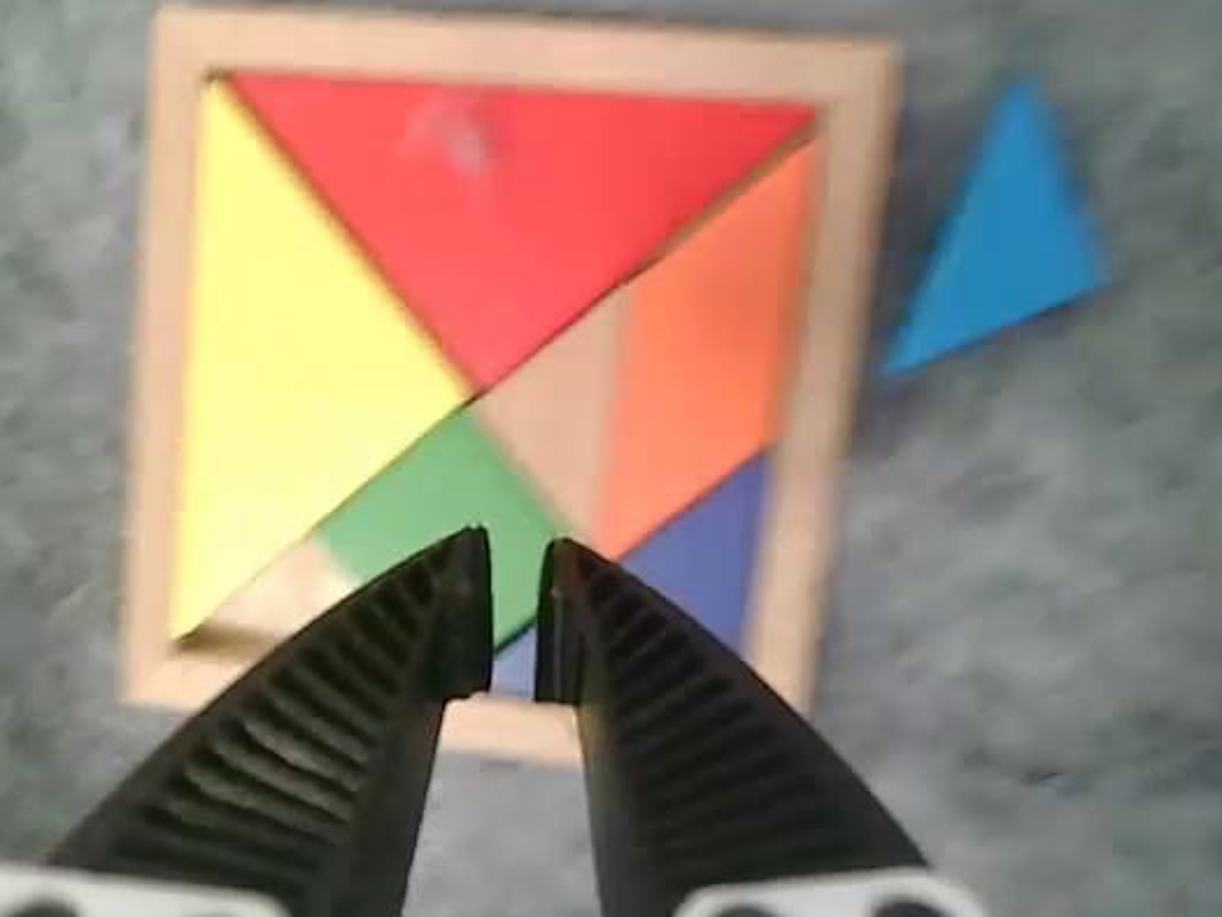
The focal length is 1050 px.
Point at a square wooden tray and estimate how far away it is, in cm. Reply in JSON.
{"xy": [510, 50], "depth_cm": 16.8}
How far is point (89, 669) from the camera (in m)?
0.202
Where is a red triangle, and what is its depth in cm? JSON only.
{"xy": [510, 201], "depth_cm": 17.1}
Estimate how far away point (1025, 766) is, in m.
0.178
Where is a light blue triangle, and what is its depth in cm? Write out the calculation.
Position in the image: (997, 226)
Edges: (946, 223), (1093, 288)
Size in the image = √((1093 - 946)² + (288 - 223)²) = 161 px
True size ≈ 2.4 cm
Depth = focal length × true size / size in the image = 1050 × 2.4 / 161 = 15.7 cm
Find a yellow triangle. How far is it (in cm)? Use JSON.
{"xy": [287, 366], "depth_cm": 18.3}
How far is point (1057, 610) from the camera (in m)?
0.175
